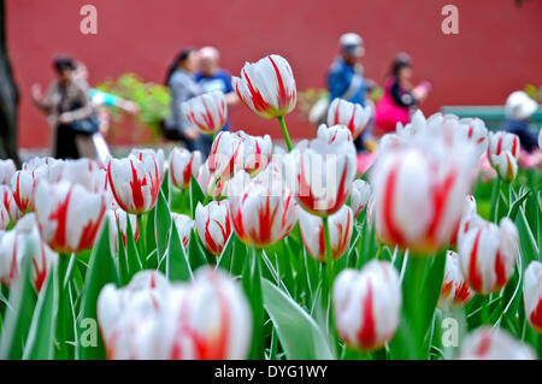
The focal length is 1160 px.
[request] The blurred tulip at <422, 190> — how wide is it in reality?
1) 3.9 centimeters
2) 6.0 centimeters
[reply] 2
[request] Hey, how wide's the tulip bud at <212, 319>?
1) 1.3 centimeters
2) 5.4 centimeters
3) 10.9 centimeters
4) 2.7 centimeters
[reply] 2
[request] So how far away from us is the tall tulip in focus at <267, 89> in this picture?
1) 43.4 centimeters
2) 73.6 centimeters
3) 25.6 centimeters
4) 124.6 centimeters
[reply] 4
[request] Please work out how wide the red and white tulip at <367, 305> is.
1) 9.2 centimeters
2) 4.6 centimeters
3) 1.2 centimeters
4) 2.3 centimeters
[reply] 2
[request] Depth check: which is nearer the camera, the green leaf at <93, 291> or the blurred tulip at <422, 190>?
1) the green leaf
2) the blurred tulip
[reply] 2
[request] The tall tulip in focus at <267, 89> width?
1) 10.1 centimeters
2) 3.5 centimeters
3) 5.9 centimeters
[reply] 3
